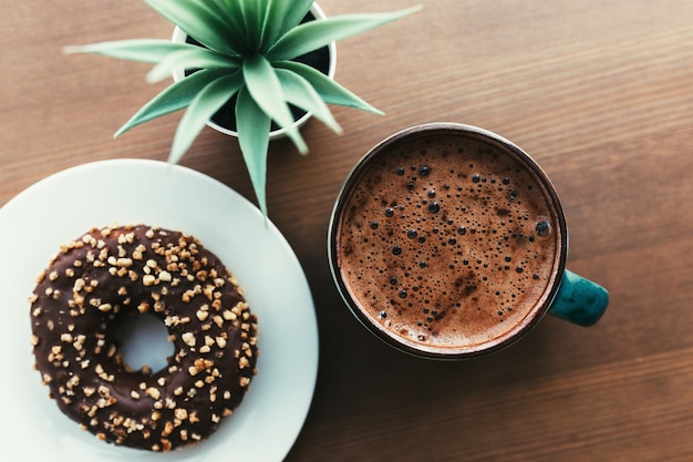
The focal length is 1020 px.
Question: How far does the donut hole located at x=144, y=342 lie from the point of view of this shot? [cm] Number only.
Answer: 44.2

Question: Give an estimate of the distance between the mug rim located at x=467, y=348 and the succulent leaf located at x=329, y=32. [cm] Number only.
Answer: 13.5

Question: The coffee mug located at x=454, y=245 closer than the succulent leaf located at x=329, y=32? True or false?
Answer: false

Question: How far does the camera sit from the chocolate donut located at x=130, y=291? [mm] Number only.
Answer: 422

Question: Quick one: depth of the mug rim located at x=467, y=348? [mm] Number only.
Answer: 399

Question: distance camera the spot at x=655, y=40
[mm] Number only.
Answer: 451

